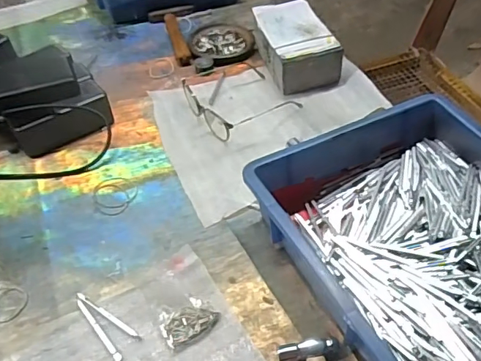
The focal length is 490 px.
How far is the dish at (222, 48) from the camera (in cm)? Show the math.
Opposite edges: (190, 50), (254, 37)
Real size ≈ 11.3 cm
Size in pixels = √((254 − 190)² + (50 − 37)²) = 65 px
Distance from the camera = focal length × real size / size in pixels = 490 × 11.3 / 65 = 85.2 cm
